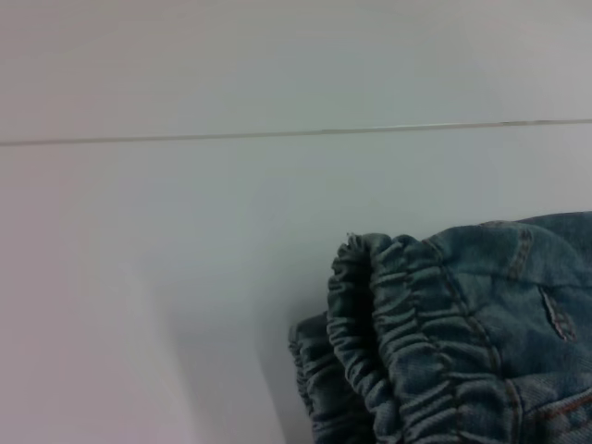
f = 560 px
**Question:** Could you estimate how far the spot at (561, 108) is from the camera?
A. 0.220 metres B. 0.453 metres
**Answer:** B

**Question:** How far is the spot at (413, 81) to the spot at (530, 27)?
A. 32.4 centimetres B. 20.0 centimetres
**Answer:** B

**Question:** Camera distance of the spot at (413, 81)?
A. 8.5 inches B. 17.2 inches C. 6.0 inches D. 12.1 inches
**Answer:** B

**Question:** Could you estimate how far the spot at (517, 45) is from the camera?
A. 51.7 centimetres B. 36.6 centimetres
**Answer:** A

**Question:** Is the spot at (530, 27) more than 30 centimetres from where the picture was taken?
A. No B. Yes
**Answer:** B

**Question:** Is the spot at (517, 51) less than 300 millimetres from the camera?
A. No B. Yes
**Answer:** A

